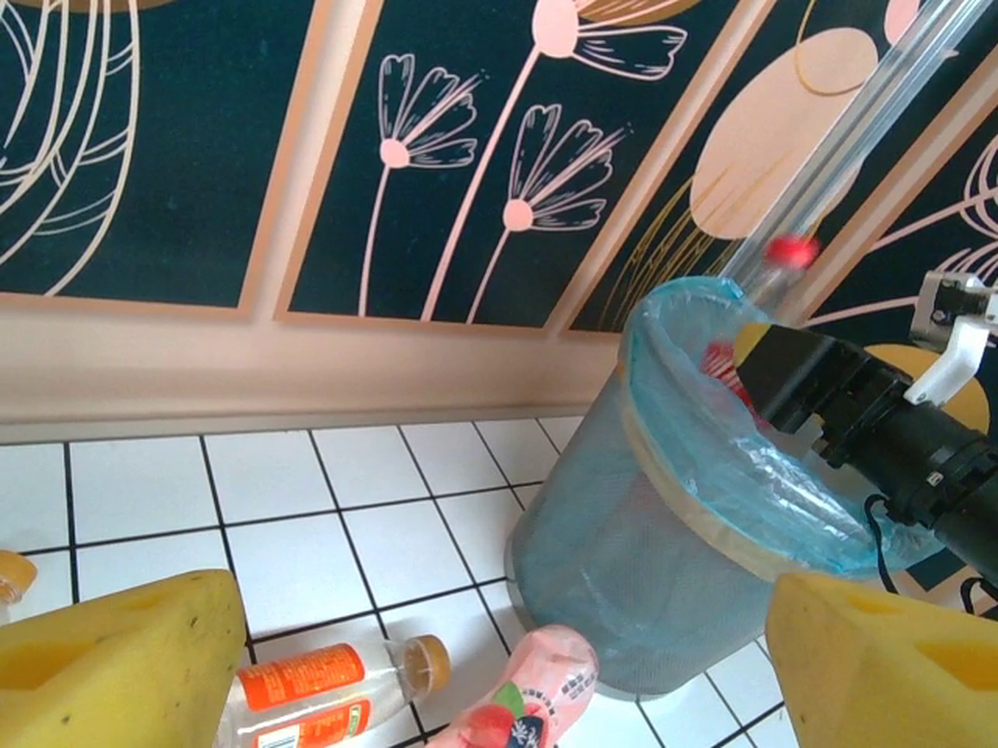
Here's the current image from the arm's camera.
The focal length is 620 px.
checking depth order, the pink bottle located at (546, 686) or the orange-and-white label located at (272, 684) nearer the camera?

the orange-and-white label

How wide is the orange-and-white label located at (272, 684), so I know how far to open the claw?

2.4 centimeters

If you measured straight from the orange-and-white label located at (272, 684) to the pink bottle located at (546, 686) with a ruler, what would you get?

19.2 centimeters

